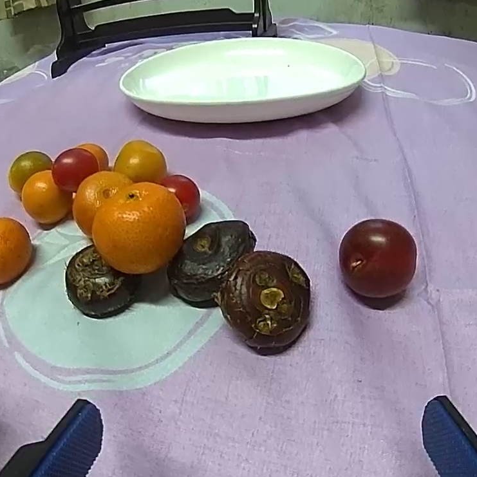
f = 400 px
farther item, the empty white oval plate at column 243, row 80 vs the dark red plum at column 376, row 258: empty white oval plate
required jaw opening for the dark red plum at column 376, row 258 (mm): 38
